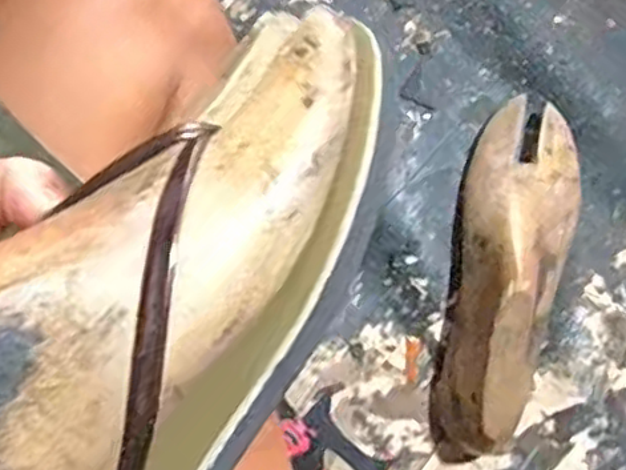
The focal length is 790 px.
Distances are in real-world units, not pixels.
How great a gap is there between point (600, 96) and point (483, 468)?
0.285 metres

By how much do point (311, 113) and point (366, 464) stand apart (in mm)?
394

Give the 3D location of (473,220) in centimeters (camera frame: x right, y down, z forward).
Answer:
(11.2, -1.0, 54.2)

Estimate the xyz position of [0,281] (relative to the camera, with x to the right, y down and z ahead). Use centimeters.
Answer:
(-7.1, 1.0, 19.0)

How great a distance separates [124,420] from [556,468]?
1.411 ft

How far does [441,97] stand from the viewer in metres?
0.589

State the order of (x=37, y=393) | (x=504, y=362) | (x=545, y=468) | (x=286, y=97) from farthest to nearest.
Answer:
(x=545, y=468), (x=504, y=362), (x=286, y=97), (x=37, y=393)

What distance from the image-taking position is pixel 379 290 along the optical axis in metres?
0.573

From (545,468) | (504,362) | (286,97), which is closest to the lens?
(286,97)

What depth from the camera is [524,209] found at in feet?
1.716

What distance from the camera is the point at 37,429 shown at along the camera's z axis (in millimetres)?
191

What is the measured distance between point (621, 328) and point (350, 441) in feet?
0.681

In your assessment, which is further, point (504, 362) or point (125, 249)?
point (504, 362)

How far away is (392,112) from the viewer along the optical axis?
0.578m

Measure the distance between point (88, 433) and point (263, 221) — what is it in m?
0.064

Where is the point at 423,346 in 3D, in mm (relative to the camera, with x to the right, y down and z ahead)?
(79, 79, 567)

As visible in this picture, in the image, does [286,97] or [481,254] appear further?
[481,254]

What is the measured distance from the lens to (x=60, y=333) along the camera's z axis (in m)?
0.192

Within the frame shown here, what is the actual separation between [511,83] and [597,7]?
0.095 m

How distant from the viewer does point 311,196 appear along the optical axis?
20.9 centimetres

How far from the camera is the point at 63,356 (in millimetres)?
192

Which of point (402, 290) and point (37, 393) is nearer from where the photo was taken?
point (37, 393)

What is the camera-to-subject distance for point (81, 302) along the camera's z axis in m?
0.193
